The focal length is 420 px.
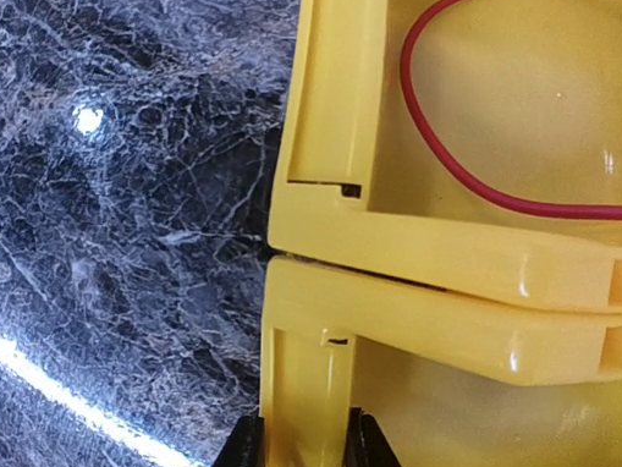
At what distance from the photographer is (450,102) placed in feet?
0.400

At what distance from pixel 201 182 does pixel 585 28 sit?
0.487 ft

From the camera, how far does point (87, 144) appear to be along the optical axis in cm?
12.3

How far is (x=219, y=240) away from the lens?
12.6 centimetres

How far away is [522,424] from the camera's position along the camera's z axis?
12.3 centimetres

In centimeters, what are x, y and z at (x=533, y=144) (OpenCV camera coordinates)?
(7.3, -2.8, 12.2)

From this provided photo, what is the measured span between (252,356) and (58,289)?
71mm

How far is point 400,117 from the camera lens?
123mm

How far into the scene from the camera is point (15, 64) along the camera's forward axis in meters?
0.121

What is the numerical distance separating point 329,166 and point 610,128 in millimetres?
116

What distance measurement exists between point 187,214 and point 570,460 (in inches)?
6.55

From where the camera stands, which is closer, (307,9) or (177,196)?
(307,9)

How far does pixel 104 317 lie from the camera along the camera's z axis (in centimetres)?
12.6

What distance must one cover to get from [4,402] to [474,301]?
17.0 centimetres

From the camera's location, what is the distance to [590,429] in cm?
12.3

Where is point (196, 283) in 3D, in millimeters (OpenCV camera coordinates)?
(-36, 15, 126)

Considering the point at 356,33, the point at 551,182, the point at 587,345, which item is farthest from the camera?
the point at 551,182

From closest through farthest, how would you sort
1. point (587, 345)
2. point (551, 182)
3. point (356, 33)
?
point (587, 345)
point (356, 33)
point (551, 182)

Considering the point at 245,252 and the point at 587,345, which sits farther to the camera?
the point at 245,252

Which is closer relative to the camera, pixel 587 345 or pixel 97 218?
pixel 587 345

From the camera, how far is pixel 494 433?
124mm

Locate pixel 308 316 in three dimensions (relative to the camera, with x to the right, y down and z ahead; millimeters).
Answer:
(0, 15, 76)

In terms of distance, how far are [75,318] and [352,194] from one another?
10.7 cm
